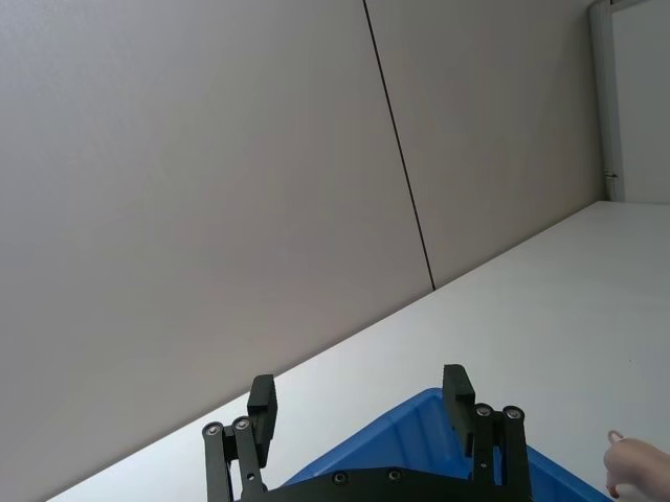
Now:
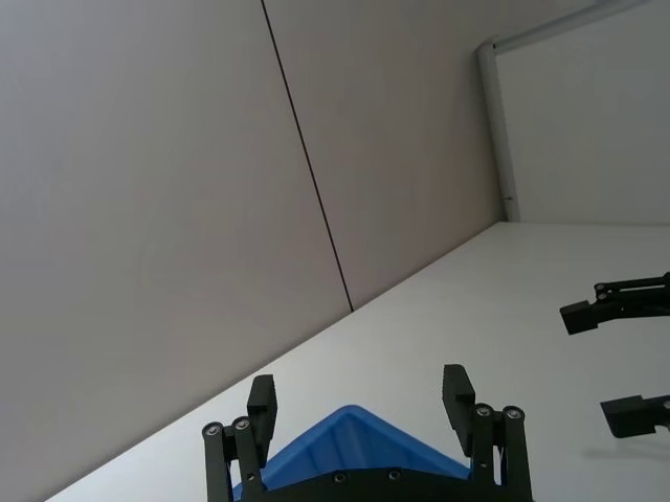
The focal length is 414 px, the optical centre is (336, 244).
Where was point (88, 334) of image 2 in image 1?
[195, 301]
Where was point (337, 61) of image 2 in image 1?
[430, 32]
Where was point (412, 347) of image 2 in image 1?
[497, 333]
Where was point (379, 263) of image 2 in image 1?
[464, 242]
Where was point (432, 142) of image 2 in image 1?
[529, 115]
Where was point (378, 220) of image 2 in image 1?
[465, 198]
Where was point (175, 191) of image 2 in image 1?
[270, 172]
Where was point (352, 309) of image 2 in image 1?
[434, 287]
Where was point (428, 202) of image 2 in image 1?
[520, 180]
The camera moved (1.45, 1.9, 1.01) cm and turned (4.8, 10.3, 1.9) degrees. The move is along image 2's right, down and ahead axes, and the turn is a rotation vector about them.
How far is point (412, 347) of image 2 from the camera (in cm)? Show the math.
Match in image 1: (497, 333)
Lens distortion: small
With the camera's turn undone = (497, 333) rotated by (-4.8, -10.3, -1.9) degrees = (422, 360)
Parallax in y = 360 − 347 = 13 px
Pixels from centre = 360 − 244 = 116 px
Depth = (focal length × move down − pixels from centre × move ahead) ÷ parallax = (414 × 1.9 − 116 × 1.01) ÷ 13 = (786.6 − 117.16) ÷ 13 = 669.44 ÷ 13 = 51.5 cm
